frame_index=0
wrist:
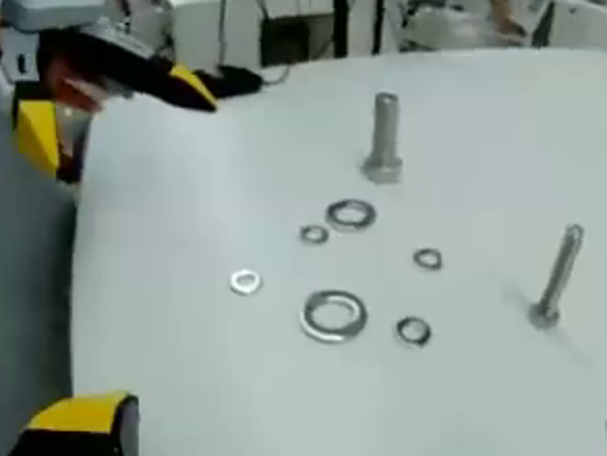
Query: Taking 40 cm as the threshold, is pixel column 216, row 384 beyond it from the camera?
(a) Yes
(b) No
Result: (b) No
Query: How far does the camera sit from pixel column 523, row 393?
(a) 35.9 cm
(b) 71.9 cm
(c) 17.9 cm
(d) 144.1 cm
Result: (c) 17.9 cm
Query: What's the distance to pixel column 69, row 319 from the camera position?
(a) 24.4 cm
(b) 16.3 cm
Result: (a) 24.4 cm
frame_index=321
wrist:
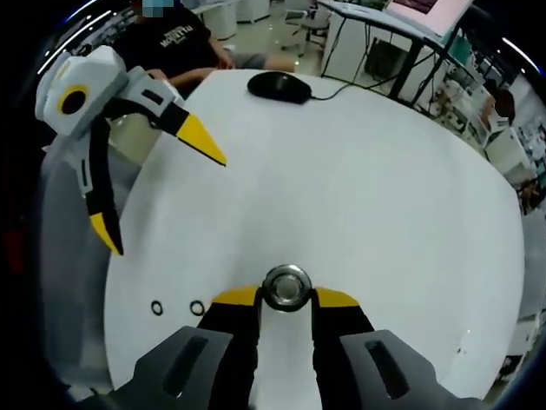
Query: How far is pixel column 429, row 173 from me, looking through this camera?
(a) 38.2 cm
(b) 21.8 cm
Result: (b) 21.8 cm
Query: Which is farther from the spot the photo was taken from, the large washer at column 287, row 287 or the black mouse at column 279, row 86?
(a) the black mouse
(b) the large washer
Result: (a) the black mouse
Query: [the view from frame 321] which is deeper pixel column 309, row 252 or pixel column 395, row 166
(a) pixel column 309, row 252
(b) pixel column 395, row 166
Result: (b) pixel column 395, row 166
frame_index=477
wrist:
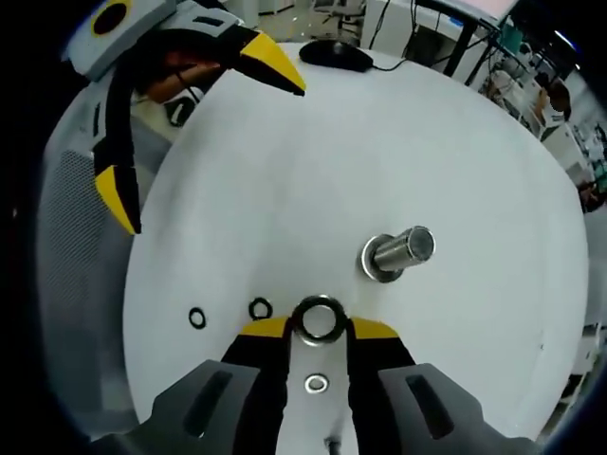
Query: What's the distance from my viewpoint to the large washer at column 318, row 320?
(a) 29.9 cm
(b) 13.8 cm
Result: (b) 13.8 cm
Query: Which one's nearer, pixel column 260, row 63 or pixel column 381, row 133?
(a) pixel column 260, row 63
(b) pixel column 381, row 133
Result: (a) pixel column 260, row 63
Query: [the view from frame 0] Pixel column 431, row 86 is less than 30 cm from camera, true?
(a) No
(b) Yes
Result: (a) No
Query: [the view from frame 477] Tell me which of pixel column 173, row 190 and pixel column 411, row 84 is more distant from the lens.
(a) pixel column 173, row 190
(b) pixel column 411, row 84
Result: (b) pixel column 411, row 84
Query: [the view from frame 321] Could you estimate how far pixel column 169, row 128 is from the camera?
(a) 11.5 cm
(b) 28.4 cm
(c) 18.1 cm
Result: (a) 11.5 cm
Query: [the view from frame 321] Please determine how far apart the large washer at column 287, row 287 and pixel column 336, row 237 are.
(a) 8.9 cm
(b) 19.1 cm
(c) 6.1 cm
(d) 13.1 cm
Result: (a) 8.9 cm
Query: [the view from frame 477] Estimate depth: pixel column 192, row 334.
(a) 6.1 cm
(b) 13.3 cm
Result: (b) 13.3 cm
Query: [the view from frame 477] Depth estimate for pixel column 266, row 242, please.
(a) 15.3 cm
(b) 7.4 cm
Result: (a) 15.3 cm
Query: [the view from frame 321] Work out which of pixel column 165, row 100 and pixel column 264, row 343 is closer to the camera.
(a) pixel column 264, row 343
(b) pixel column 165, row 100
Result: (b) pixel column 165, row 100
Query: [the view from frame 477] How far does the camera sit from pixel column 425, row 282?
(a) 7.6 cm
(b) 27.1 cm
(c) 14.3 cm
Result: (c) 14.3 cm
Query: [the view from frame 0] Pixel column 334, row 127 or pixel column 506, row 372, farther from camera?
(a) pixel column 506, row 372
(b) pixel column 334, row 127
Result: (b) pixel column 334, row 127
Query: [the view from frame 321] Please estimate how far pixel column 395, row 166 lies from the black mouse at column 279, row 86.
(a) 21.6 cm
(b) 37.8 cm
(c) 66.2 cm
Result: (a) 21.6 cm
